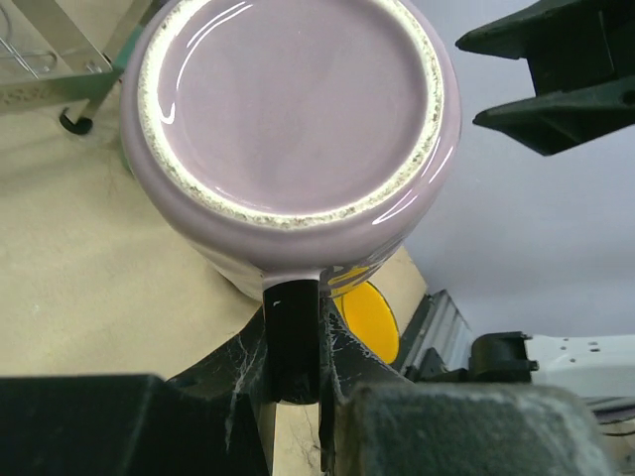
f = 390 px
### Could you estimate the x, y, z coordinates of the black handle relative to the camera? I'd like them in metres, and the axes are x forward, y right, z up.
(0.092, -0.007, -0.014)

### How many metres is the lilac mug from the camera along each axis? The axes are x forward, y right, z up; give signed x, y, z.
(0.089, -0.007, 0.026)

